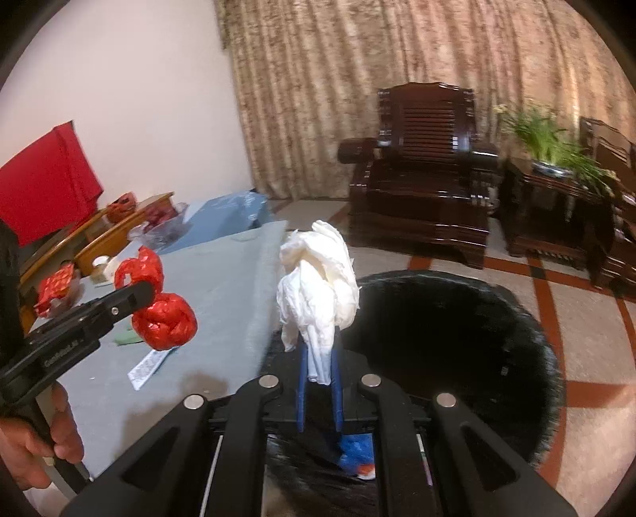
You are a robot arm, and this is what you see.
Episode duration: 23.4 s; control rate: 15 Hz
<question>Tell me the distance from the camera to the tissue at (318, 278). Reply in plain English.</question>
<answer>Estimated at 12.0 cm.</answer>
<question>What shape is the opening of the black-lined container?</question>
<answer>Its opening is round.</answer>
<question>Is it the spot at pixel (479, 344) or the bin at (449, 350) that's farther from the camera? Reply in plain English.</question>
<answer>Probably the bin at (449, 350).</answer>
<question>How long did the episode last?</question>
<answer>23.4 s</answer>
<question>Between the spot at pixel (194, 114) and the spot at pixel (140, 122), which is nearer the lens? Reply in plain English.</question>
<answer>The spot at pixel (140, 122) is closest.</answer>
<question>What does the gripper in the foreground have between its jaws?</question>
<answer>It is holding a crumpled white tissue or cloth.</answer>
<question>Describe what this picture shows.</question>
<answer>A gripper holds something crumpled and white over a black-lined bin, beside a covered table with red bundles on it, in a room with dark wooden chairs, a plant and patterned curtains.</answer>
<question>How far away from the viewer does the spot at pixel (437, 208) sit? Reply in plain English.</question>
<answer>Approximately 107.1 cm.</answer>
